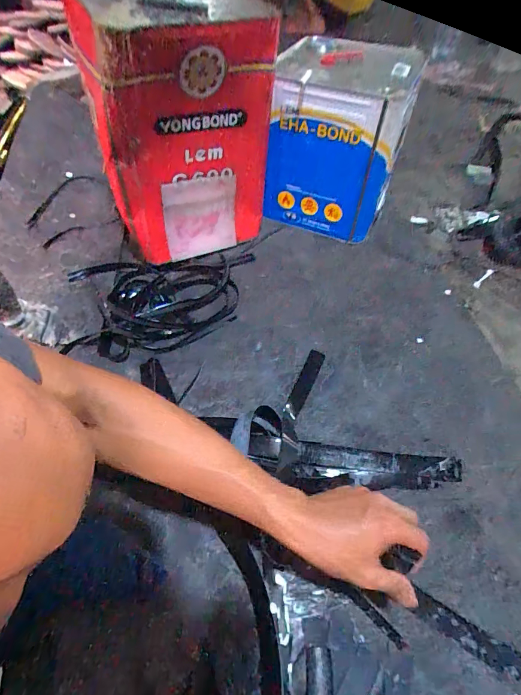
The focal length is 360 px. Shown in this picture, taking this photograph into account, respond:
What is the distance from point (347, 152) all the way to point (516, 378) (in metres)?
0.46

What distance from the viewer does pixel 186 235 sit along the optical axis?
666 millimetres

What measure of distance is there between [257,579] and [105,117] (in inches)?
24.75

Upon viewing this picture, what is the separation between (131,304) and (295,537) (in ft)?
1.50

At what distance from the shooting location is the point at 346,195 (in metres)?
0.67

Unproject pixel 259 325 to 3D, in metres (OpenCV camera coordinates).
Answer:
(-0.002, -0.039, 0.622)

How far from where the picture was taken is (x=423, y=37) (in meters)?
0.67

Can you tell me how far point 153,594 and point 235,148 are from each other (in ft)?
2.13

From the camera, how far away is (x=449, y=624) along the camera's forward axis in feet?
1.29

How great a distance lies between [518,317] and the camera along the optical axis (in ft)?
2.07

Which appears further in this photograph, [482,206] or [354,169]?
[482,206]

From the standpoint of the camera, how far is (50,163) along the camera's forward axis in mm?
740

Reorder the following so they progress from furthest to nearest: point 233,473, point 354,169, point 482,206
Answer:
1. point 482,206
2. point 354,169
3. point 233,473

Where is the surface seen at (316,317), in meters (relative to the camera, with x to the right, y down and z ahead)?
(0.099, -0.054, 0.636)

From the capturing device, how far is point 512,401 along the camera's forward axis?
1.740 ft

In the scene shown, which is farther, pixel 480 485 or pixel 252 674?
pixel 480 485

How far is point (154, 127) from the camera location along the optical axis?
49.8 centimetres

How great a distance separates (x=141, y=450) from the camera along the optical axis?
324 mm

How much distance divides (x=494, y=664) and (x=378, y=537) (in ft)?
0.70

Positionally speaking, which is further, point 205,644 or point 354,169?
point 354,169

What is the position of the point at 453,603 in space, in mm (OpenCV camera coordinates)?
(218, 288, 403)

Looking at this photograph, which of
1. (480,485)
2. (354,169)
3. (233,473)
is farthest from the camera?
(354,169)

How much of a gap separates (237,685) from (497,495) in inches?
14.93
